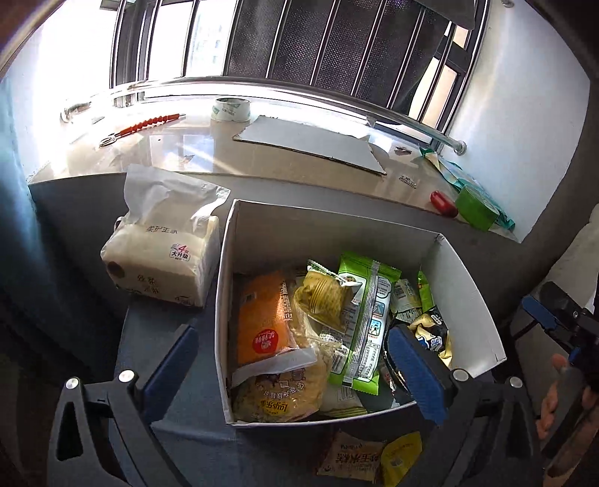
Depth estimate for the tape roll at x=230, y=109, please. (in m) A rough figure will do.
0.41 m

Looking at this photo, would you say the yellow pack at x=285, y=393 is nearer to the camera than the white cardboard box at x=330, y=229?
yes

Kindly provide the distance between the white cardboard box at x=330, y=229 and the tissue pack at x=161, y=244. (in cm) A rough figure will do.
19 cm

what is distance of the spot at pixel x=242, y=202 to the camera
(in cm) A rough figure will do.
23 cm

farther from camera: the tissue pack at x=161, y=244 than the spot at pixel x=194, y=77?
no

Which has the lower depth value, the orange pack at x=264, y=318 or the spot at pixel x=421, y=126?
the orange pack at x=264, y=318

